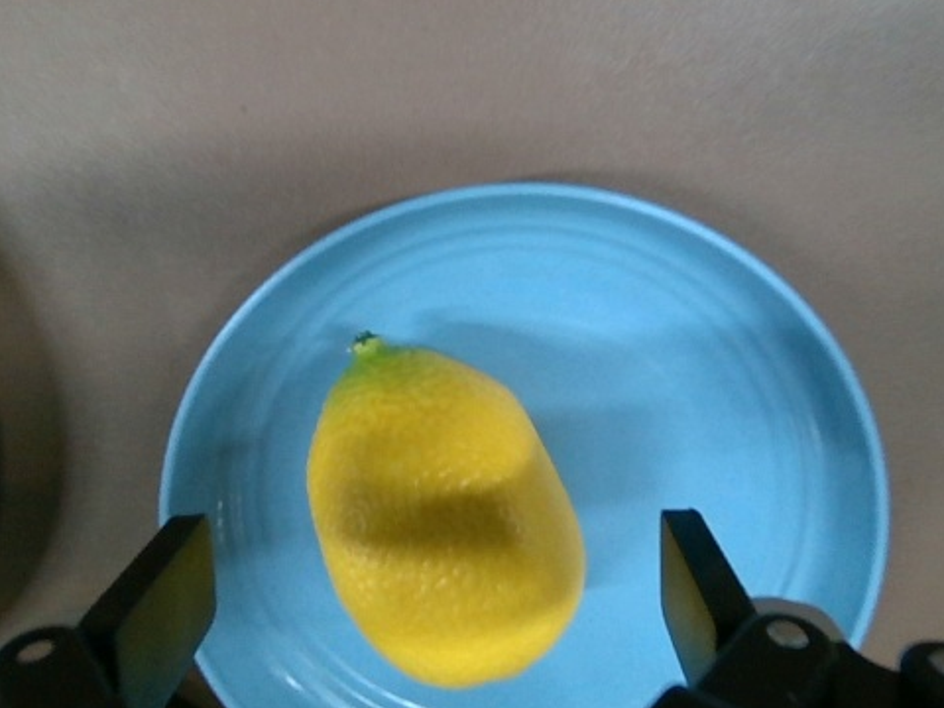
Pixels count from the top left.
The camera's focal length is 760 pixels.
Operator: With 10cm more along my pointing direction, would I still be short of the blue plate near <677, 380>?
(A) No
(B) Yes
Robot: A
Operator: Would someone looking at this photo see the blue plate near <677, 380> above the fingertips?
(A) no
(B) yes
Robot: B
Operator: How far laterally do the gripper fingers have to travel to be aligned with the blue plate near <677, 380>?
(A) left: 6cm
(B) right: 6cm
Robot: B
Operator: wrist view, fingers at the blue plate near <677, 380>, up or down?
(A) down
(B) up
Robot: B
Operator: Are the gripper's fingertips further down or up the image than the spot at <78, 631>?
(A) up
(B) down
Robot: A
